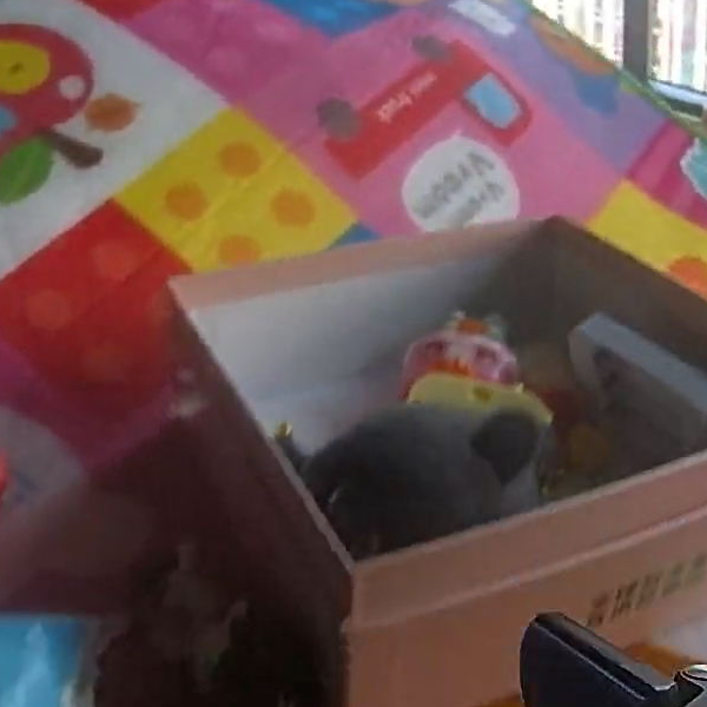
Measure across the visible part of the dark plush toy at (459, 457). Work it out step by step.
Real span ≈ 6.6 cm
Opposite edges: (316, 503), (542, 432)
Apparent span = √((542 − 316)² + (503 − 432)²) = 237 px
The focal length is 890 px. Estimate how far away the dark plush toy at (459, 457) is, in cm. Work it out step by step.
Distance = focal length × real span / apparent span = 890 × 6.6 / 237 = 24.8 cm
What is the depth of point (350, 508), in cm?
22.9
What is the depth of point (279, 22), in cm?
53.2
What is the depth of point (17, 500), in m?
0.351
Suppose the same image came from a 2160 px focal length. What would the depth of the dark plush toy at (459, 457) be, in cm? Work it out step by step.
Distance = focal length × real span / apparent span = 2160 × 6.6 / 237 = 60.2 cm
